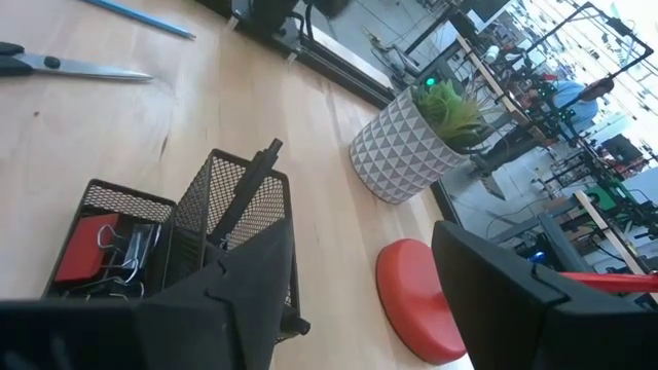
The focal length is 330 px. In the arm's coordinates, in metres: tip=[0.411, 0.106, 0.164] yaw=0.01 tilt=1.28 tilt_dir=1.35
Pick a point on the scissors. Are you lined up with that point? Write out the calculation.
Scissors: at (22, 63)
Going straight down, the gripper lands: below the image
Error right in the image ≈ -0.181 m
Error up in the image ≈ 0.169 m
Image right, in the arm's axes = (cos(yaw), sin(yaw)) = (cos(0.01), sin(0.01)) = (1.000, 0.010)
Image up, in the arm's axes = (-sin(yaw), cos(yaw)) = (-0.010, 1.000)
Move = error right × image right + error up × image up = -0.181 × (1.000, 0.010) + 0.169 × (-0.010, 1.000) = (-0.183, 0.167) m
Goal = tip + move = (0.411, 0.106) + (-0.183, 0.167) = (0.228, 0.273) m
Distance to move = √((-0.183)² + 0.167²) = 0.248 m
Lined up (within 0.02 m)? 0.248 ≥ 0.02, so no
